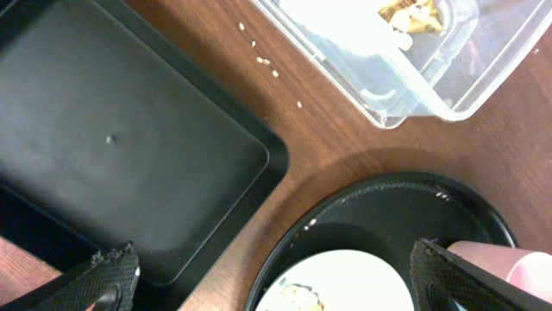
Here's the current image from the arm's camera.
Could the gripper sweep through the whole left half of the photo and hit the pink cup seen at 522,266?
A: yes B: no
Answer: B
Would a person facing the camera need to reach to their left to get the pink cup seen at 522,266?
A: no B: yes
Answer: B
